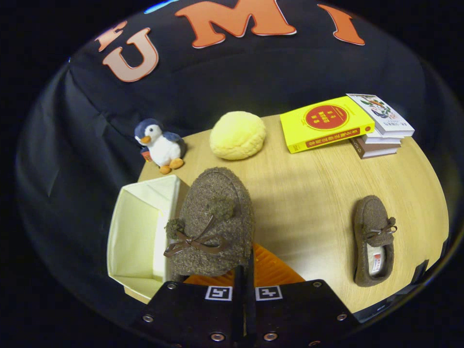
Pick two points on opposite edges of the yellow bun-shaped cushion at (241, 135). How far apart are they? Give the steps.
Actual size ≈ 15.3 cm
Edge pixels: (210, 135), (265, 135)
Apparent size = 265 − 210 = 55 px
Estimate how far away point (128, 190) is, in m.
0.316
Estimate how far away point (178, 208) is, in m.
0.248
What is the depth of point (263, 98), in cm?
54.6
